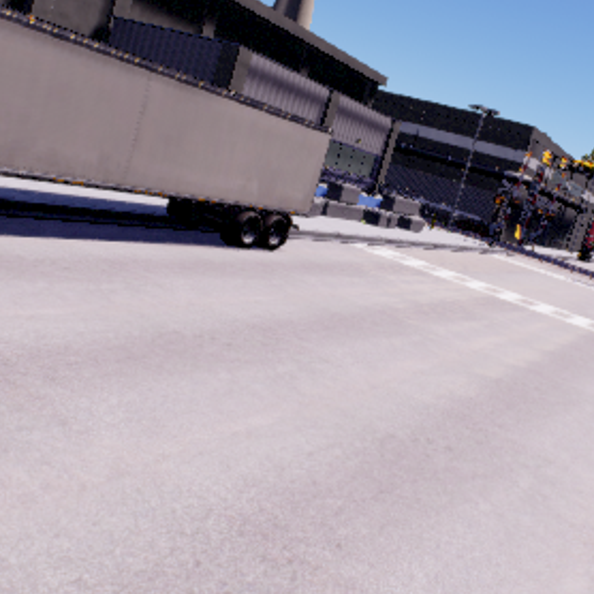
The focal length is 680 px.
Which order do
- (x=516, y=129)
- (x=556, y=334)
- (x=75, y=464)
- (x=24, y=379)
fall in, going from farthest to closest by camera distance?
(x=516, y=129) → (x=556, y=334) → (x=24, y=379) → (x=75, y=464)

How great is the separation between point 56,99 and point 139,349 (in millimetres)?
6065

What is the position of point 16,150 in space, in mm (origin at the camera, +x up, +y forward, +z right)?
(2710, 12856, -4950)

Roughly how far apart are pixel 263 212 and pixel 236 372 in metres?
10.9

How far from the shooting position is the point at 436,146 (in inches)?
2503

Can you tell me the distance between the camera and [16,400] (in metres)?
7.30

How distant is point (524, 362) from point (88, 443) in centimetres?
1092

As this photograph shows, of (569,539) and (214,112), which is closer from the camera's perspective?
(569,539)

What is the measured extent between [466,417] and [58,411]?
5.80 m

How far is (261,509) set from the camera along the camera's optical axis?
6.39 metres

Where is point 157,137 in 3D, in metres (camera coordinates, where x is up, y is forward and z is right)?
(3.59, 15.36, -3.00)

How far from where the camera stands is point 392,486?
294 inches

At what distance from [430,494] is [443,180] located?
53.8m

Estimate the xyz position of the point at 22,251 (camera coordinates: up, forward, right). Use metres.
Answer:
(0.91, 13.04, -4.83)

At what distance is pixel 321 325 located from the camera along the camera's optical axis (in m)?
13.5

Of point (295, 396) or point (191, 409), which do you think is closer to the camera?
point (191, 409)

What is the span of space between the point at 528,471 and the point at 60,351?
606 centimetres

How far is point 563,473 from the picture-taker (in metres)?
9.07

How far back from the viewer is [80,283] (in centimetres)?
1198

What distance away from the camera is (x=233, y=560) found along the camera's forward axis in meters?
5.58

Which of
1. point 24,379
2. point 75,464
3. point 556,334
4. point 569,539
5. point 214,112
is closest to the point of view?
point 75,464

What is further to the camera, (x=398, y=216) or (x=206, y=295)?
(x=398, y=216)

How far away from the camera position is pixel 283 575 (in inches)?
218
